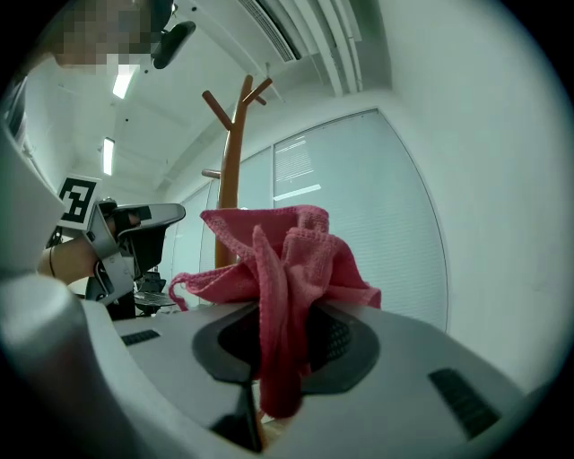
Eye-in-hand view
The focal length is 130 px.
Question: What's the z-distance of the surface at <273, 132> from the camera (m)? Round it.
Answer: approx. 1.25 m

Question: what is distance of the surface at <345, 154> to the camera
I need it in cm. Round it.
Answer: approx. 85 cm

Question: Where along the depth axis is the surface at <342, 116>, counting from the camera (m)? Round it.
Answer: approx. 0.91 m

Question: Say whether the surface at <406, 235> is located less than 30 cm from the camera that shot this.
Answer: no

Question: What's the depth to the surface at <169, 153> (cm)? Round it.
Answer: approx. 187 cm

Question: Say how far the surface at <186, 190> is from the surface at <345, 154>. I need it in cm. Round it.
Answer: approx. 249 cm

